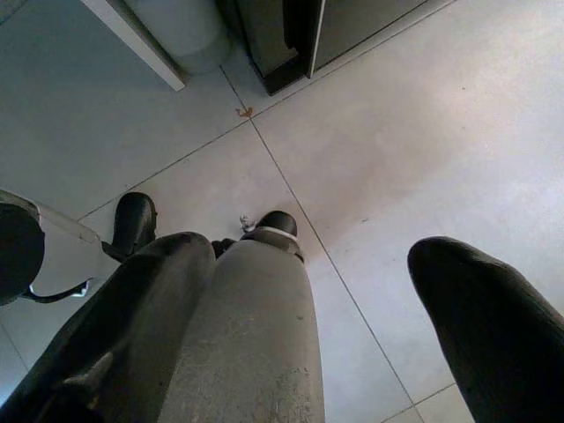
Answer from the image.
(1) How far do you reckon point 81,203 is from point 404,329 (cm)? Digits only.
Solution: 60.8
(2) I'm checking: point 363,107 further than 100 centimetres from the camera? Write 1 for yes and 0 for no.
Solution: 0
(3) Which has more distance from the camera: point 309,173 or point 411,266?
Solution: point 309,173
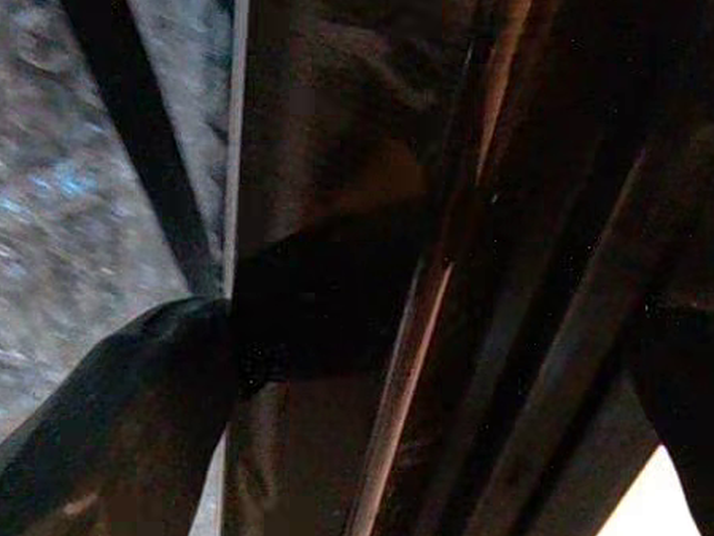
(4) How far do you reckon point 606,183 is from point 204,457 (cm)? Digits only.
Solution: 6.5
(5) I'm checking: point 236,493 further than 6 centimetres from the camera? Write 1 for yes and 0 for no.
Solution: 1
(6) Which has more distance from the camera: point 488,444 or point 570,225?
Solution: point 488,444
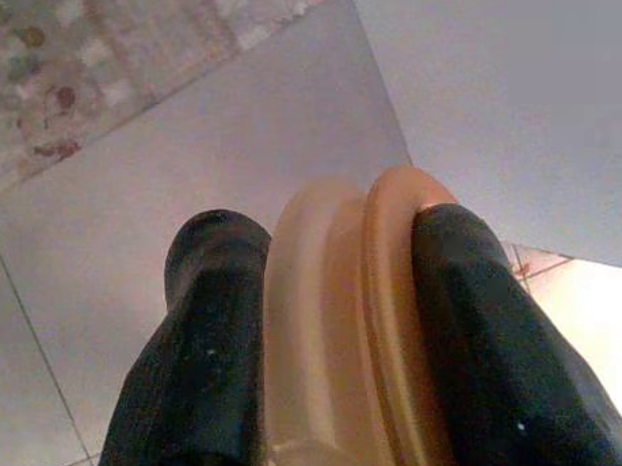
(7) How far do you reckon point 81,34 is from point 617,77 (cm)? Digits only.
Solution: 54.2
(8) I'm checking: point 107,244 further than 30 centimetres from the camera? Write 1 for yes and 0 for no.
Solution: 1
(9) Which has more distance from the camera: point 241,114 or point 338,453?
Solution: point 241,114
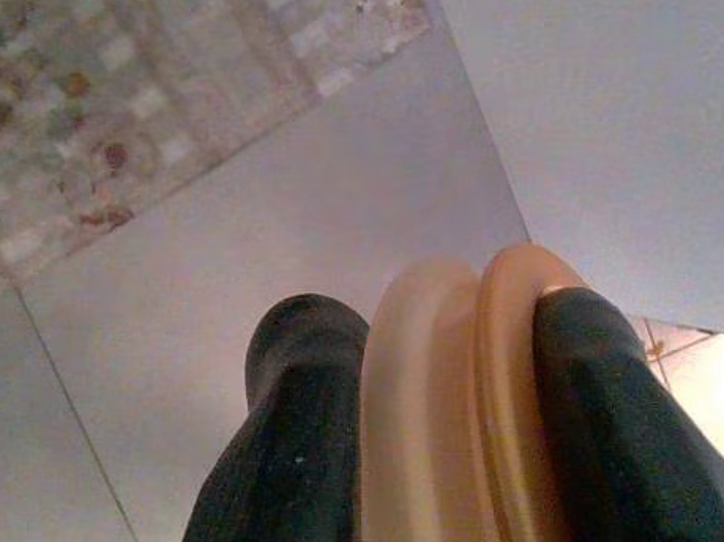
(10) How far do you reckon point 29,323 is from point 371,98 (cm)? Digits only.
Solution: 40.7
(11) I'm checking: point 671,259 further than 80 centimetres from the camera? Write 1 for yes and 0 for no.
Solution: 0
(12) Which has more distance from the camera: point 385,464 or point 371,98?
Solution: point 371,98
